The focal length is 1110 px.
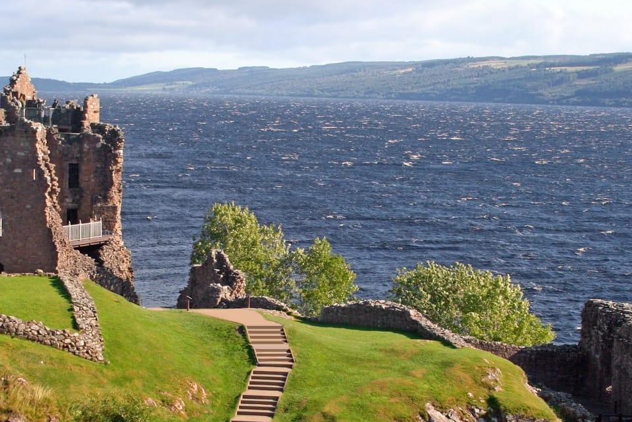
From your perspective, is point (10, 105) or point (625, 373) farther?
point (10, 105)

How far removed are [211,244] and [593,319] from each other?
30.7m

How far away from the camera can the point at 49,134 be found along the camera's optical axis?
218ft

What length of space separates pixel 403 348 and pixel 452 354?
2.26 metres

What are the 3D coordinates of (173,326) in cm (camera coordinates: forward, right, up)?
(4977, -642, -518)

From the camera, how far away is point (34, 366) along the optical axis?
3963 cm

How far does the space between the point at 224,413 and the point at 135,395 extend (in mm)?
3599

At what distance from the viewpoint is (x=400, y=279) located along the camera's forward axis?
73791 millimetres

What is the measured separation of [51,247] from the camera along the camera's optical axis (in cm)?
5844

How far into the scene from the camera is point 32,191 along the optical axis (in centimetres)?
5850

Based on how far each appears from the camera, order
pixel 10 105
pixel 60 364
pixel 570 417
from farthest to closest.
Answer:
pixel 10 105 > pixel 570 417 > pixel 60 364

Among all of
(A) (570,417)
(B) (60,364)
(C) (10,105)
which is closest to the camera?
(B) (60,364)

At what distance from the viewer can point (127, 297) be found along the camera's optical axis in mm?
62091

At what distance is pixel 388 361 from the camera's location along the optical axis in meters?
48.3

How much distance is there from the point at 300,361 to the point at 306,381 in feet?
7.25

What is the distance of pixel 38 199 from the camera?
58405 mm

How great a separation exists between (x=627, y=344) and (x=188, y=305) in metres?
22.0

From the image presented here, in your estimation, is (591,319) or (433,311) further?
(433,311)

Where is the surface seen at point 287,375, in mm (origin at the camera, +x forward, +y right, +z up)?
(45622, -1172, -6757)

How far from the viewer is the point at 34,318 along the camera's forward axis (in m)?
42.9

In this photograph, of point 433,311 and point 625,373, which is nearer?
point 625,373

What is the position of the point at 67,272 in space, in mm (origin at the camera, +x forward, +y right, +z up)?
(58042, -13050, -3229)

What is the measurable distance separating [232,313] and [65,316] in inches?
490
